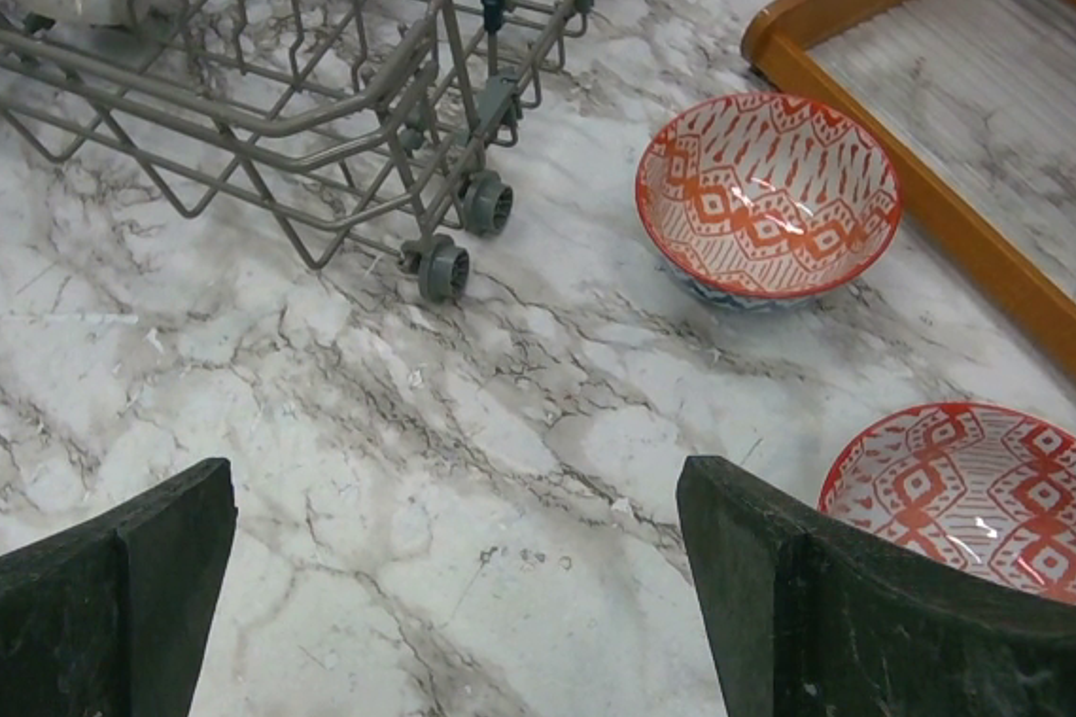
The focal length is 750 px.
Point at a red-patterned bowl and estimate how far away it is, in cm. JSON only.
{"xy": [766, 193], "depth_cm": 39.0}
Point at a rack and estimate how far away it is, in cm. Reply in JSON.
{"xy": [326, 72], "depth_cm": 49.5}
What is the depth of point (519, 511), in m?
0.351
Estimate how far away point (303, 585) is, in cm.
35.0
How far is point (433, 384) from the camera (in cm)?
38.5
